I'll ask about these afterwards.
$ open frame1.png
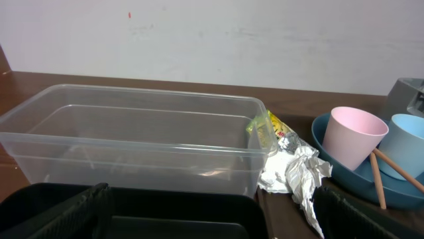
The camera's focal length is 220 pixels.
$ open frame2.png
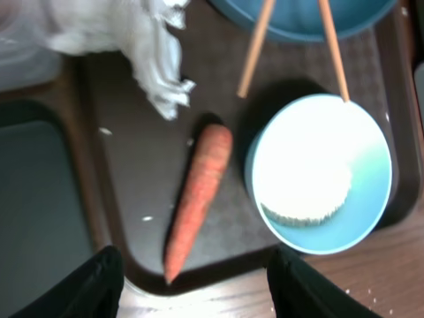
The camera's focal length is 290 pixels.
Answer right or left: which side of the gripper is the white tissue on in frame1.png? Right.
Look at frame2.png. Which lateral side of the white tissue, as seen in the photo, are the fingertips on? Right.
